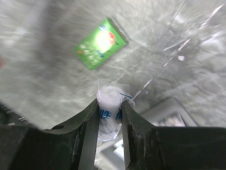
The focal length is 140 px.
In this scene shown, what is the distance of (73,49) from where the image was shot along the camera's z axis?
188 millimetres

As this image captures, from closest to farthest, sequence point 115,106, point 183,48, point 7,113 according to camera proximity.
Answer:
point 115,106, point 183,48, point 7,113

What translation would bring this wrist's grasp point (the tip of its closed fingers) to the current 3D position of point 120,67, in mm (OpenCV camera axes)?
(12, -41, 35)

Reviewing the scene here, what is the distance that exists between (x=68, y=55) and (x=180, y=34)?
145mm

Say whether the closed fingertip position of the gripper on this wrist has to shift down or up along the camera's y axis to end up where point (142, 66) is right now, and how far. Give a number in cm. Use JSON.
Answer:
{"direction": "up", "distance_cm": 4.1}

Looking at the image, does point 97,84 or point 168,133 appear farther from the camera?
point 97,84

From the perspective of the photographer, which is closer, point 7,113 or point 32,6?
point 32,6

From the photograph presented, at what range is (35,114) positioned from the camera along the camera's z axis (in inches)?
10.08

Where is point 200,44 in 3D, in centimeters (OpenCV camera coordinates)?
(9.5, -4.5, 15.5)

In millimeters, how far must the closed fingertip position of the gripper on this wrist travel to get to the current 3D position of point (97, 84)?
60

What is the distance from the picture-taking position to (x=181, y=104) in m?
0.19

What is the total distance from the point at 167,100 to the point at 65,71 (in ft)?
0.50

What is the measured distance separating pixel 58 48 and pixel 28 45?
1.92 inches

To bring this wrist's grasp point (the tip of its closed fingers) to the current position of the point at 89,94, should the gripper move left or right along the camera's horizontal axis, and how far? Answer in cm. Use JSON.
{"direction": "left", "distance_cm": 3.5}

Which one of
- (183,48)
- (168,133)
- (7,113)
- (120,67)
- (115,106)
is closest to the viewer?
(168,133)

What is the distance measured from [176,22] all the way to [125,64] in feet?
0.24

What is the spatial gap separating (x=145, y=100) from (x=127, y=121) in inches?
4.56

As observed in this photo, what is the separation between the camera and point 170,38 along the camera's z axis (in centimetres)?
15.8

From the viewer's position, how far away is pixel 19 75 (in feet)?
0.74

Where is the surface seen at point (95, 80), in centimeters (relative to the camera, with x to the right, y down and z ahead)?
(-2.9, -0.6, 20.0)

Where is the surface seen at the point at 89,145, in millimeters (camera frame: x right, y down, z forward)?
(-16, 39, 87)

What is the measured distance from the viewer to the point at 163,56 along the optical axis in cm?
16.8

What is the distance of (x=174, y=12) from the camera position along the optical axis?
0.15 meters

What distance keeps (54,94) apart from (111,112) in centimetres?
13.5

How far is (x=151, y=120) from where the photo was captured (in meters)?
0.18

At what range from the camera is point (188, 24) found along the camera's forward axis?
0.15 meters

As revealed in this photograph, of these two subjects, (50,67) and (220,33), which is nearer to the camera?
(220,33)
